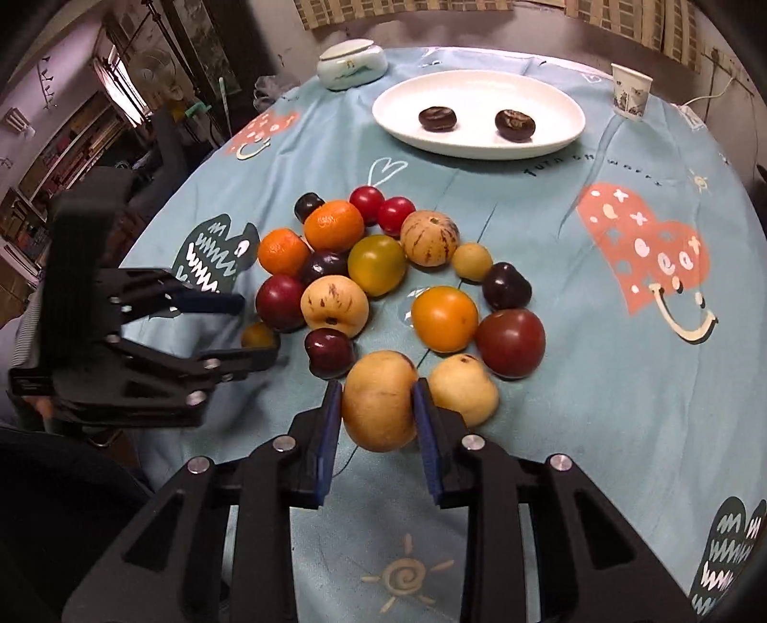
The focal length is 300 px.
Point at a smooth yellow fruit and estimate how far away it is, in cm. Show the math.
Location: (472, 260)
Opposite edges: (460, 277), (483, 245)
Apparent span = √((483 − 460)² + (277 − 245)²) = 39 px
True span ≈ 2.6 cm
Depth = focal length × true span / apparent span = 300 × 2.6 / 39 = 20.0 cm
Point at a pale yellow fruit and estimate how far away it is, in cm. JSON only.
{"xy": [377, 411], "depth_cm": 11.2}
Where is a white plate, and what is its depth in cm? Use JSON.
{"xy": [475, 94], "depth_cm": 31.6}
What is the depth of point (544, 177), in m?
0.222
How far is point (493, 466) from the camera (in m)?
0.066
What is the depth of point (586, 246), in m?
0.182
